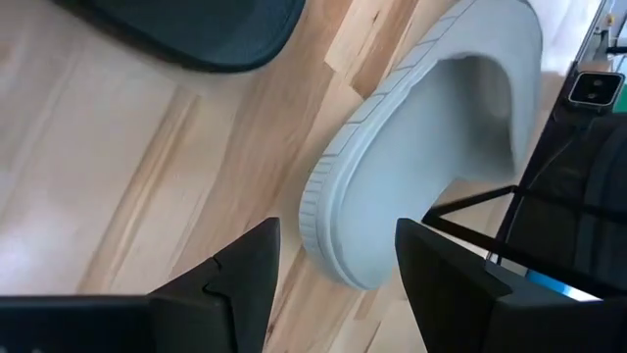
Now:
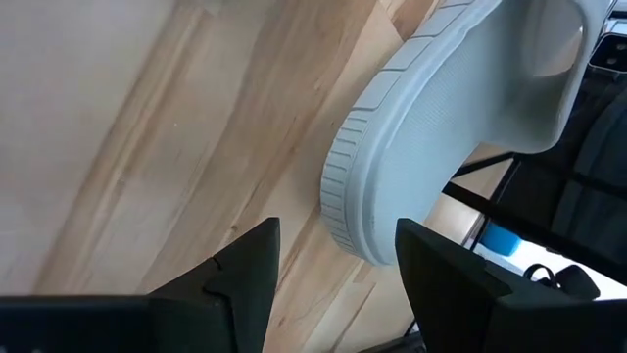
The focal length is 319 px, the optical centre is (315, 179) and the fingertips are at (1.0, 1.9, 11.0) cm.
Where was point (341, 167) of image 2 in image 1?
[312, 202]
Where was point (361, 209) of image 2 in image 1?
[329, 234]
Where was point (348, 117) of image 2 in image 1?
[318, 162]
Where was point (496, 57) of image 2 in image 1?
[452, 104]
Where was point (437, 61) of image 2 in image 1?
[387, 112]
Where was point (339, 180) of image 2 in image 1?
[311, 213]
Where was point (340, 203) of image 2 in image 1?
[313, 232]
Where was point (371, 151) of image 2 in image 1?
[334, 187]
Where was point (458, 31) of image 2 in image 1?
[403, 88]
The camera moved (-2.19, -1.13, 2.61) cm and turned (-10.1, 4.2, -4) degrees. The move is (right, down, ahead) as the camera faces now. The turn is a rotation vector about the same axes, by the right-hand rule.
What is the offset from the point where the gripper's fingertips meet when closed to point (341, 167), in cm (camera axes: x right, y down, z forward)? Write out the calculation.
Same point in image 1: (312, 202)
Lens distortion: small
Without the rotation = (312, 202) rotated by (10.1, -4.2, 4) degrees = (289, 145)
Shift in x = 289 - 341 = -52 px
Pixels from centre = 289 - 315 = -26 px
Depth = (focal length * move right - pixels from centre * move ahead) / shift = (319 * (-2.19) - (-26) * 2.61) / (-52) = (-698.61 - (-67.86)) / (-52) = -630.75 / (-52) = 12.1 cm
Right of the camera = (x - centre x) * depth / focal length = (341 - 315) * 12.1 / 319 = 1.0 cm
Down from the camera = (y - centre y) * depth / focal length = (167 - 179) * 12.1 / 319 = -0.5 cm
From the fingertips = (right, down, depth) - fingertips = (1.0, -0.5, 12.1) - (1.0, 1.9, 11.0) = (0.0, -2.4, 1.1) cm
Between the fingers? no
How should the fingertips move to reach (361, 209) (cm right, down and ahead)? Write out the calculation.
Same point in image 1: (329, 234)
Lens distortion: small
Without the rotation = (329, 234) rotated by (10.1, -4.2, 4) degrees = (304, 177)
Shift in x = 304 - 361 = -57 px
Pixels from centre = 304 - 315 = -11 px
Depth = (focal length * move right - pixels from centre * move ahead) / shift = (319 * (-2.19) - (-11) * 2.61) / (-57) = (-698.61 - (-28.71)) / (-57) = -669.9 / (-57) = 11.8 cm
Right of the camera = (x - centre x) * depth / focal length = (361 - 315) * 11.8 / 319 = 1.7 cm
Down from the camera = (y - centre y) * depth / focal length = (209 - 179) * 11.8 / 319 = 1.1 cm
From the fingertips = (right, down, depth) - fingertips = (1.7, 1.1, 11.8) - (1.0, 1.9, 11.0) = (0.7, -0.8, 0.8) cm
Between the fingers? maybe
